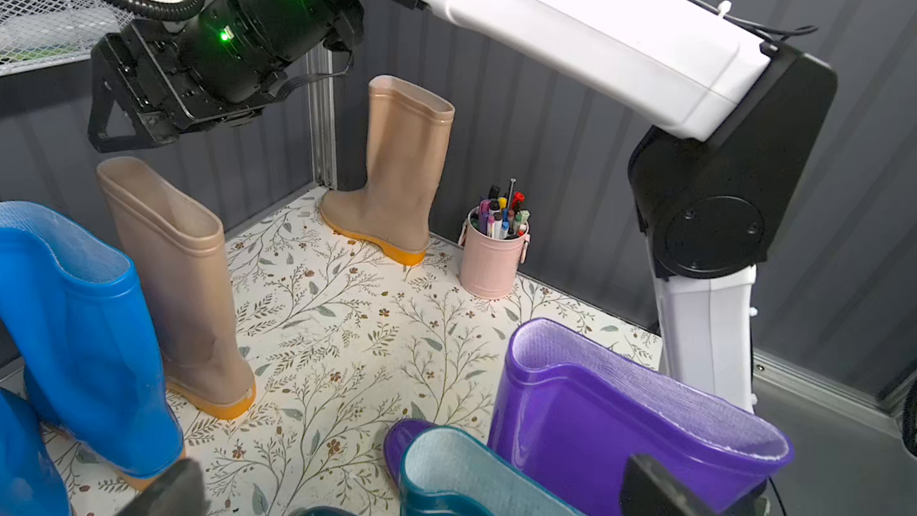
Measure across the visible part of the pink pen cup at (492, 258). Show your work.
True size ≈ 9.0 cm
Endpoints: (463, 246), (517, 268)
Size in the image = √((517 - 463)² + (268 - 246)²) = 58 px
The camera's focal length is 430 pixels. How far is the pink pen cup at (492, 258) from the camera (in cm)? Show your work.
Depth = focal length · true size / size in the image = 430 · 9.0 / 58 = 66.7 cm
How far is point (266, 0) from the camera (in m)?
0.256
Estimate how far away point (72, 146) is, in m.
0.550
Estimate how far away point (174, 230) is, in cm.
35.1
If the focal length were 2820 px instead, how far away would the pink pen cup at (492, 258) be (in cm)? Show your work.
Depth = focal length · true size / size in the image = 2820 · 9.0 / 58 = 437.6 cm
